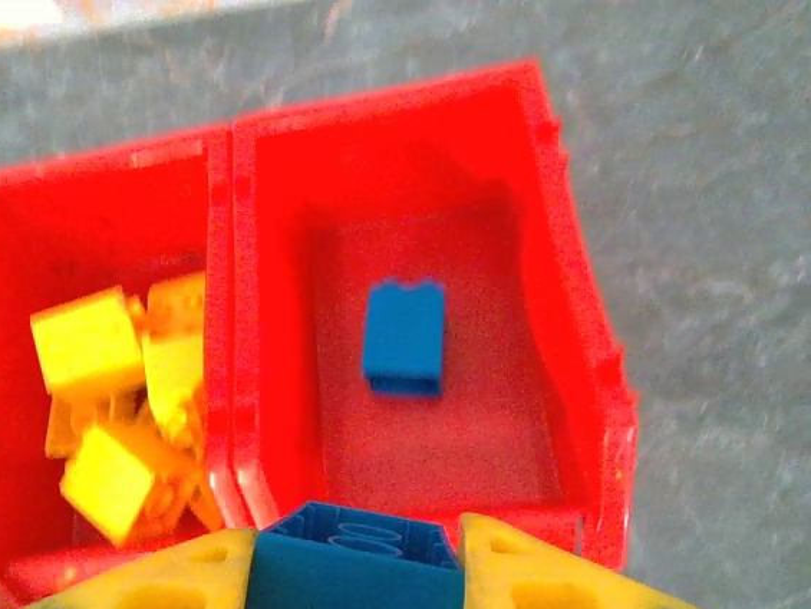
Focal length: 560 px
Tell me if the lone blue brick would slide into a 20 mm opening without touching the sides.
no
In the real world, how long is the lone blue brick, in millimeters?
50 mm
